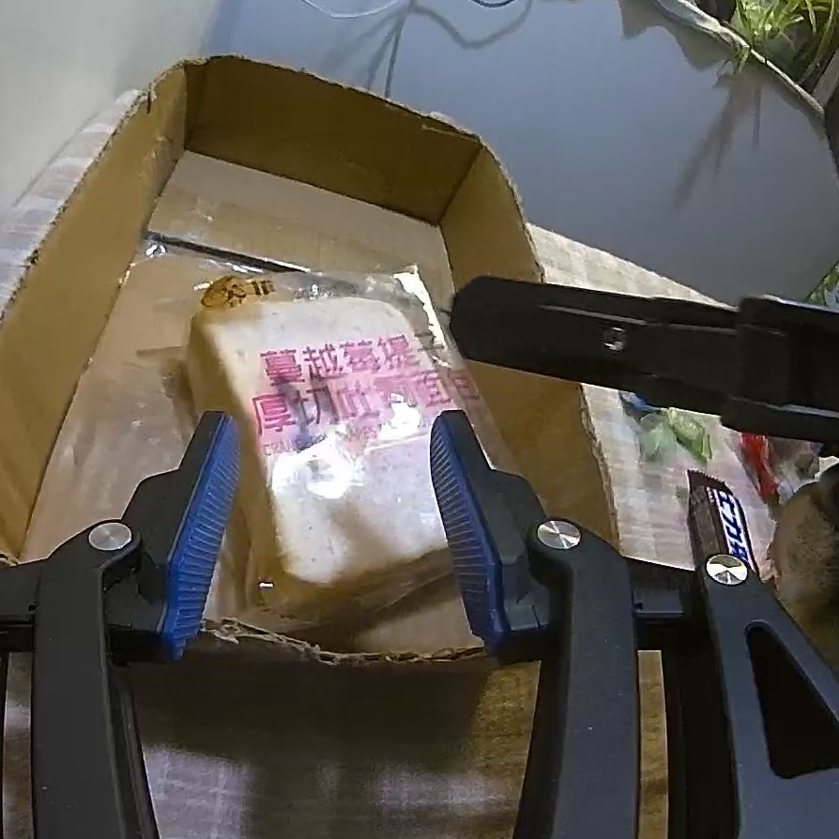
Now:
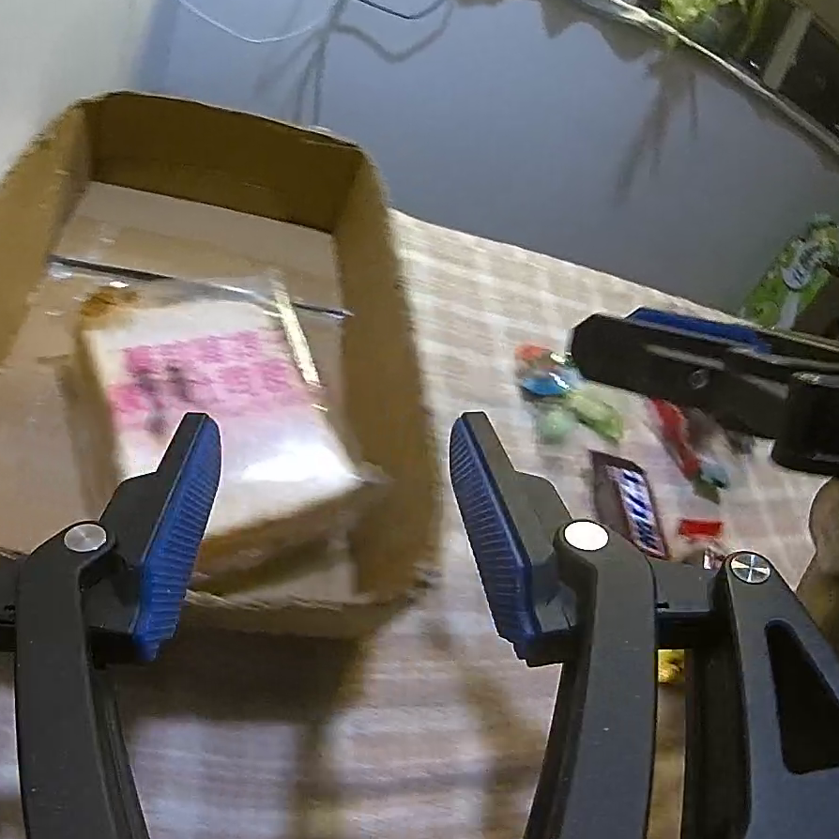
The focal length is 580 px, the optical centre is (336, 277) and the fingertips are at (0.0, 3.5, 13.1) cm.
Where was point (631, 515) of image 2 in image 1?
[729, 538]
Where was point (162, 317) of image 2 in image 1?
[293, 314]
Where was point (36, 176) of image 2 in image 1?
[137, 141]
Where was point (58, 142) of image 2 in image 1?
[159, 104]
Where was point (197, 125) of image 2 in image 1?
[308, 98]
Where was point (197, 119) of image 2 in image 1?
[309, 93]
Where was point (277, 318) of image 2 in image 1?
[423, 322]
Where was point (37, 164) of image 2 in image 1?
[138, 128]
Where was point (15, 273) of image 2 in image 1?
[111, 250]
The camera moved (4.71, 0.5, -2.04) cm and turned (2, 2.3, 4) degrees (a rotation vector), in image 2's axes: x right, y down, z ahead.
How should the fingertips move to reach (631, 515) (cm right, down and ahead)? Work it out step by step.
Match in image 1: (729, 538)
Lens distortion: too large to triangulate
Estimated depth: about 23.0 cm
Right of the camera: about 13.9 cm
Down from the camera: about 11.2 cm
From the fingertips = (right, down, depth) - fingertips = (13.9, 11.2, 23.0) - (0.0, 3.5, 13.1) = (13.9, 7.7, 9.9) cm
Between the fingers? no
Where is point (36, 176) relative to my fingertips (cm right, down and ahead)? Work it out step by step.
Match in image 1: (137, 141)
Lens distortion: too large to triangulate
Estimated depth: about 24.6 cm
Right of the camera: about -14.3 cm
Down from the camera: about -4.8 cm
From the fingertips = (right, down, depth) - fingertips = (-14.3, -4.8, 24.6) - (0.0, 3.5, 13.1) = (-14.3, -8.3, 11.5) cm
Between the fingers? no
